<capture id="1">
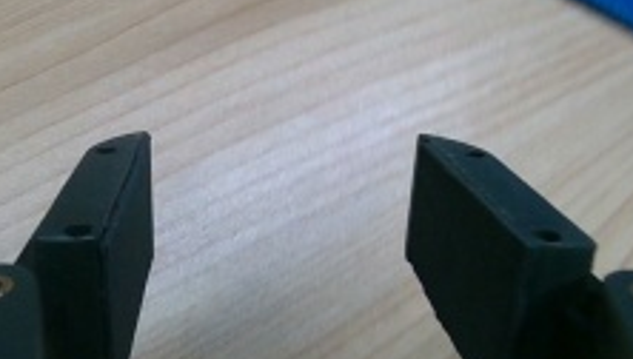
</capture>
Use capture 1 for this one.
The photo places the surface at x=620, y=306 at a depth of 68 mm.
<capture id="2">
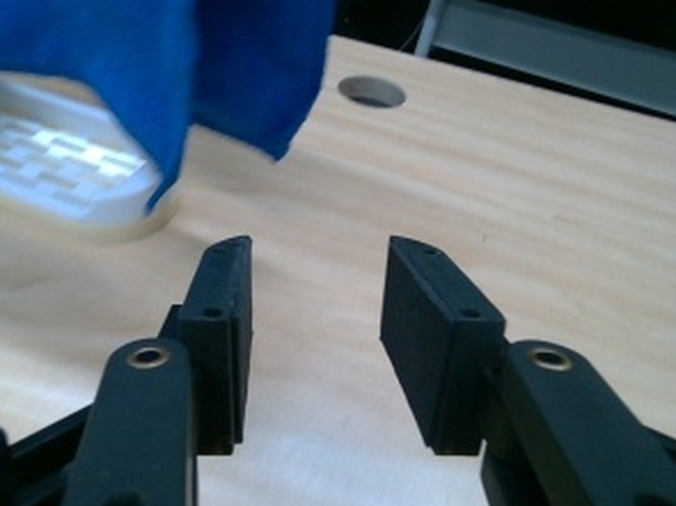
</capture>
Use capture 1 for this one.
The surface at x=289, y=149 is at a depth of 158 mm.
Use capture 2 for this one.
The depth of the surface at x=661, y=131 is 394 mm.
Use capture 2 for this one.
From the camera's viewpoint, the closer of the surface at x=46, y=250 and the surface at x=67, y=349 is the surface at x=67, y=349.
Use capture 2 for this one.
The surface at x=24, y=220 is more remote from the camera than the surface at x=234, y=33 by 32 mm.
